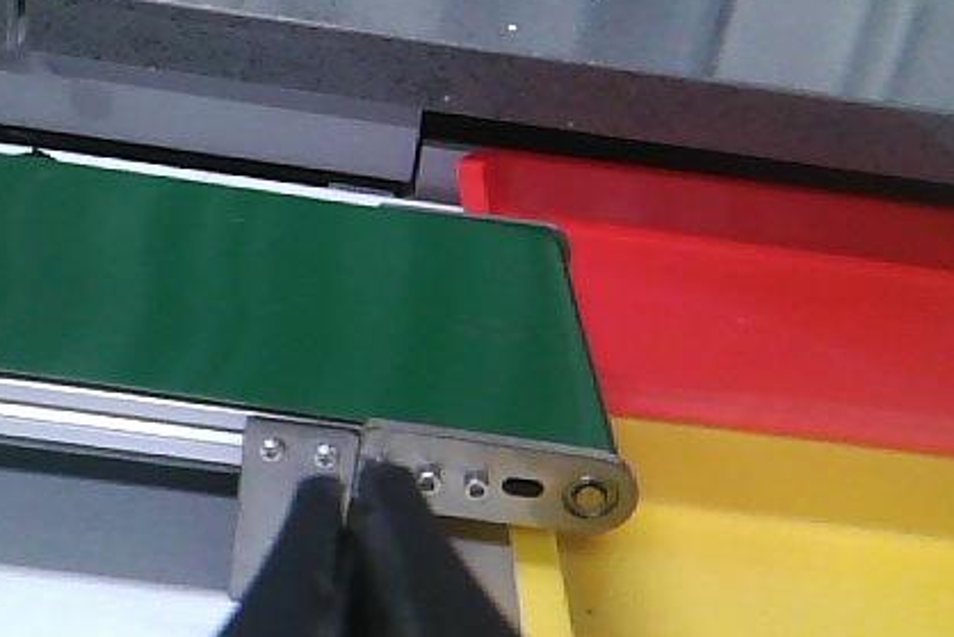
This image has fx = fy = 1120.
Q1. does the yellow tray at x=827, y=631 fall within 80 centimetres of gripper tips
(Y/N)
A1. Y.

